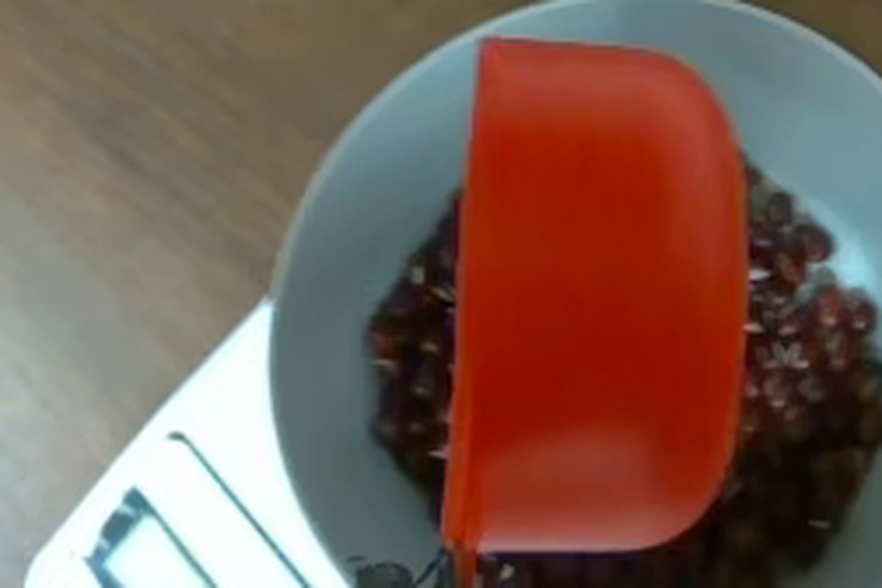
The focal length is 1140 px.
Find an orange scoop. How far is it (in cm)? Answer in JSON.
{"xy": [600, 229], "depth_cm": 10.8}
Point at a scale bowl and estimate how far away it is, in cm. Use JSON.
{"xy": [834, 134], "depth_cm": 20.5}
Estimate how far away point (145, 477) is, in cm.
27.3
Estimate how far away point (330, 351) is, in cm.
21.7
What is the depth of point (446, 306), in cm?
22.7
